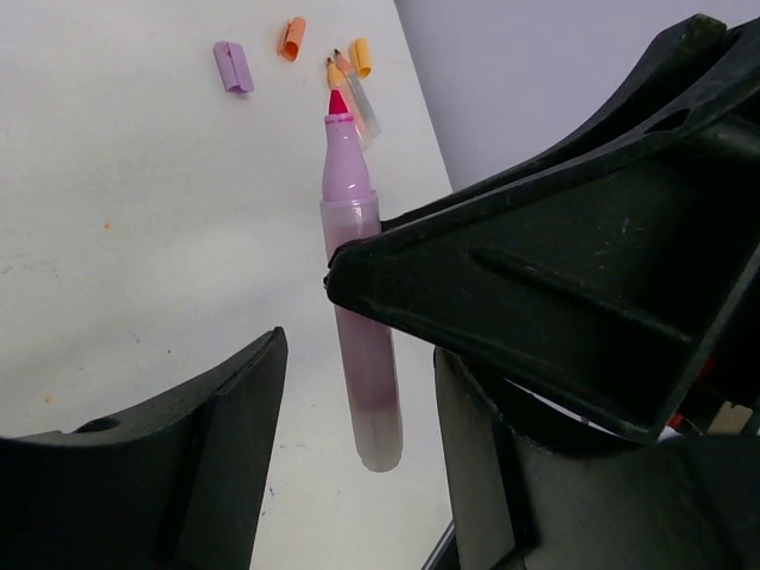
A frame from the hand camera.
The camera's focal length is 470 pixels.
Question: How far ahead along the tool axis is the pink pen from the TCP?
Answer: 0.006 meters.

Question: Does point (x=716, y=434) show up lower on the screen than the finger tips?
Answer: Yes.

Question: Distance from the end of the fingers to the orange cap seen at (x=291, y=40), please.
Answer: 0.393 meters.

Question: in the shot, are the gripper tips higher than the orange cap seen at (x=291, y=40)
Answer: No.

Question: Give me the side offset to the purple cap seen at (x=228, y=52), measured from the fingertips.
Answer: 0.122 meters left.

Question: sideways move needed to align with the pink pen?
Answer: 0.001 meters left.

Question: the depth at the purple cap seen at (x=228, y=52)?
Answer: 0.381 meters.

